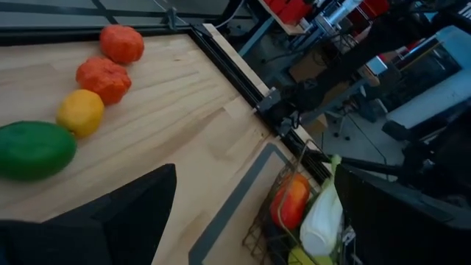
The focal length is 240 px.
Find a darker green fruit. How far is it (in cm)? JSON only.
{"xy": [38, 144], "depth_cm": 25.4}
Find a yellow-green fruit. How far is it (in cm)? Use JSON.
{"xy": [81, 110], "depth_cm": 32.0}
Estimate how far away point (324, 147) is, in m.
3.005
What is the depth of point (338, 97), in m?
2.345
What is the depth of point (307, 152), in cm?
70.5
